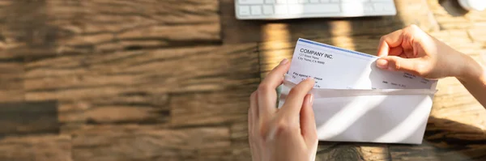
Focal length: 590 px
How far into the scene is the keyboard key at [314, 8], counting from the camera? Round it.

0.97 meters

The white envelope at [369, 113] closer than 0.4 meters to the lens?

no

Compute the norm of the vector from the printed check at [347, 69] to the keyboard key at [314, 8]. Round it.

0.15 meters

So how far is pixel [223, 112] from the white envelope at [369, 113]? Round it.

0.23 meters

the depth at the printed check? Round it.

0.86 meters

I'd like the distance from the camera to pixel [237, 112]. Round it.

0.94 meters

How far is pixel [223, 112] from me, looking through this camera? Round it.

0.94 meters

